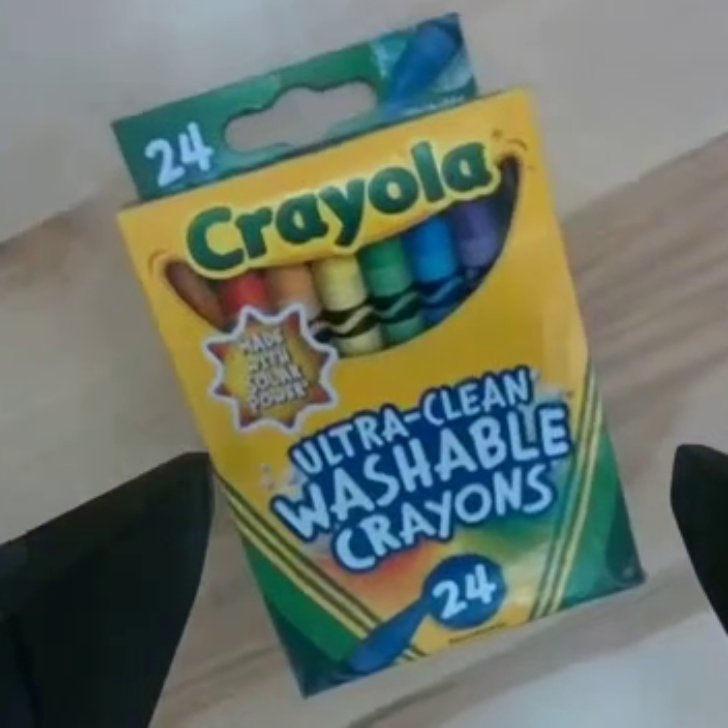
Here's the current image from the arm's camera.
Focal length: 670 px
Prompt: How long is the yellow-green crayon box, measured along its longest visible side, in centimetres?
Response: Around 11.7 cm.

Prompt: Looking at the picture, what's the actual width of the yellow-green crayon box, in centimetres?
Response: Around 7.0 cm.

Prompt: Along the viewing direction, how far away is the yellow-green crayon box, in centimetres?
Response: Around 11.5 cm.

